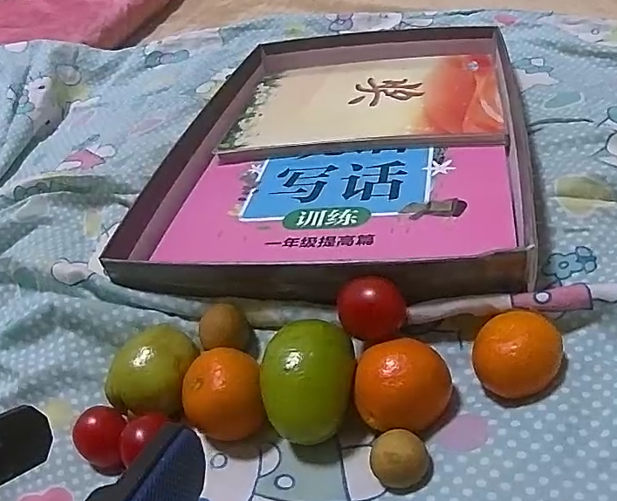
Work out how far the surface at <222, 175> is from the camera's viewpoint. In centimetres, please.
38
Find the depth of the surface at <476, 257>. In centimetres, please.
22
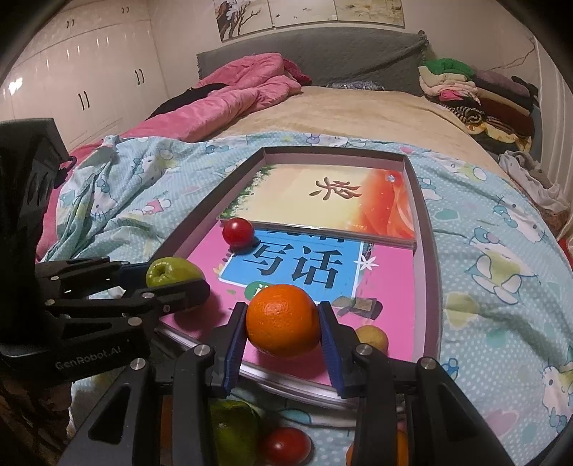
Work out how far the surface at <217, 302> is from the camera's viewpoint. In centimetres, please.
17
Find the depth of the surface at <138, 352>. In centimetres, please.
7
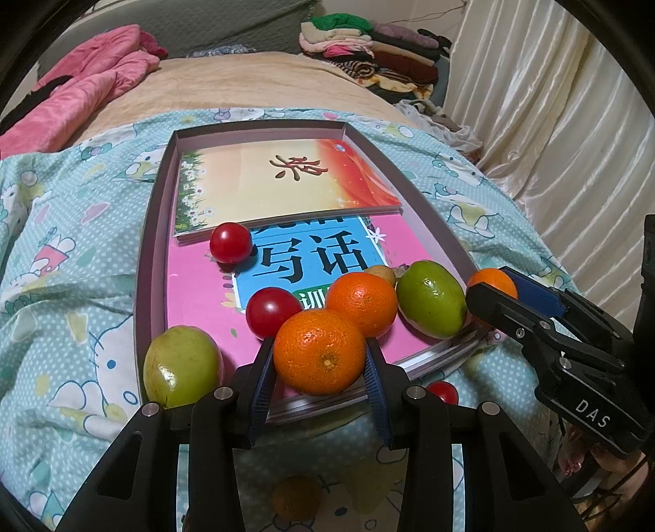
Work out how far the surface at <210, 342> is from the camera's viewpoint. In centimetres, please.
11
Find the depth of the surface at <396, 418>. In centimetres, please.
7
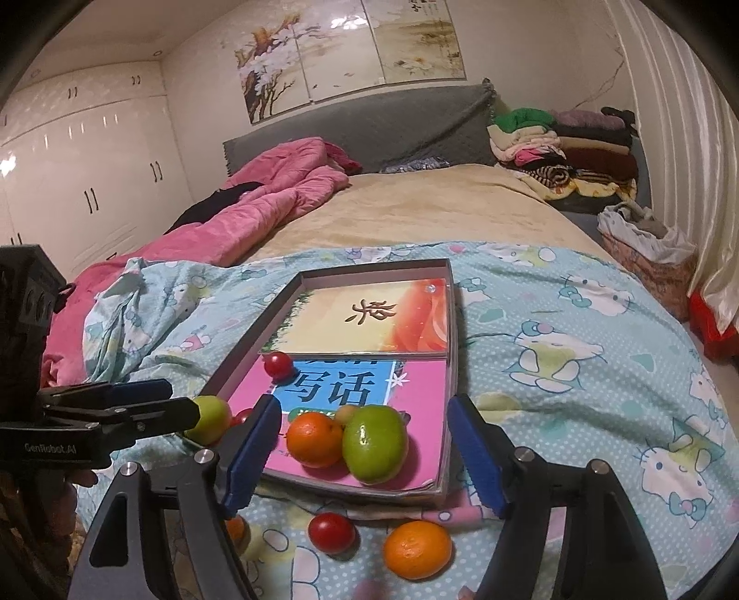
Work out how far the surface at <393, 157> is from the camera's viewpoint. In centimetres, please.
172
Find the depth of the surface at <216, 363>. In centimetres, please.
30
